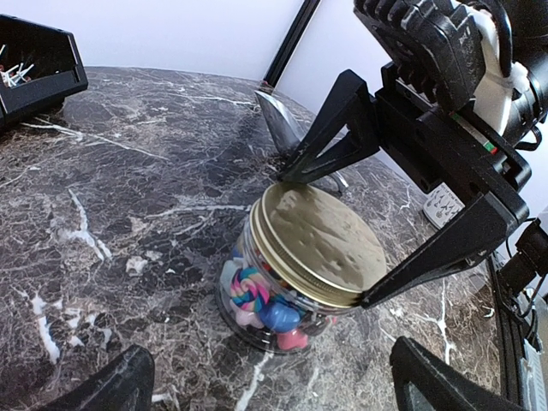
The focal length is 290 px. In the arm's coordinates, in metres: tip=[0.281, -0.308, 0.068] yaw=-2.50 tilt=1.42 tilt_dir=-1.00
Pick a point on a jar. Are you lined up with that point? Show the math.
Jar: pixel (301, 265)
Going straight down, the gripper lands at: (221, 407)
Gap right in the picture ≈ 0.010 m
Gap up in the picture ≈ 0.045 m
Picture right, in the arm's axes = (cos(yaw), sin(yaw)) = (cos(-2.50), sin(-2.50)) = (-0.801, -0.598)
Picture up, in the arm's axes = (-sin(yaw), cos(yaw)) = (0.598, -0.801)
Move = gap right * picture right + gap up * picture up = 0.010 * (-0.801, -0.598) + 0.045 * (0.598, -0.801) = (0.019, -0.042) m
Goal = tip + move = (0.281, -0.308) + (0.019, -0.042) = (0.300, -0.350) m
Length of the move = sqrt(0.019^2 + (-0.042)^2) = 0.046 m
Lined up (within 0.02 m)? 0.046 >= 0.02, so no
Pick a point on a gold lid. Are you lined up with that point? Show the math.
Gold lid: pixel (317, 243)
Going straight down, the gripper lands at: (221, 407)
Gap right in the picture ≈ 0.020 m
Gap up in the picture ≈ 0.064 m
Picture right, in the arm's axes = (cos(yaw), sin(yaw)) = (cos(-2.50), sin(-2.50)) = (-0.801, -0.598)
Picture up, in the arm's axes = (-sin(yaw), cos(yaw)) = (0.598, -0.801)
Move = gap right * picture right + gap up * picture up = 0.020 * (-0.801, -0.598) + 0.064 * (0.598, -0.801) = (0.022, -0.063) m
Goal = tip + move = (0.281, -0.308) + (0.022, -0.063) = (0.303, -0.371) m
Length of the move = sqrt(0.022^2 + (-0.063)^2) = 0.067 m
Lined up (within 0.02 m)? 0.067 >= 0.02, so no
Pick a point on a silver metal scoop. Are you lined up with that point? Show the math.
Silver metal scoop: pixel (288, 134)
Going straight down, the gripper lands at: (221, 407)
Gap right in the picture ≈ 0.032 m
Gap up in the picture ≈ 0.305 m
Picture right, in the arm's axes = (cos(yaw), sin(yaw)) = (cos(-2.50), sin(-2.50)) = (-0.801, -0.598)
Picture up, in the arm's axes = (-sin(yaw), cos(yaw)) = (0.598, -0.801)
Move = gap right * picture right + gap up * picture up = 0.032 * (-0.801, -0.598) + 0.305 * (0.598, -0.801) = (0.157, -0.263) m
Goal = tip + move = (0.281, -0.308) + (0.157, -0.263) = (0.438, -0.571) m
Length of the move = sqrt(0.157^2 + (-0.263)^2) = 0.306 m
Lined up (within 0.02 m)? 0.306 >= 0.02, so no
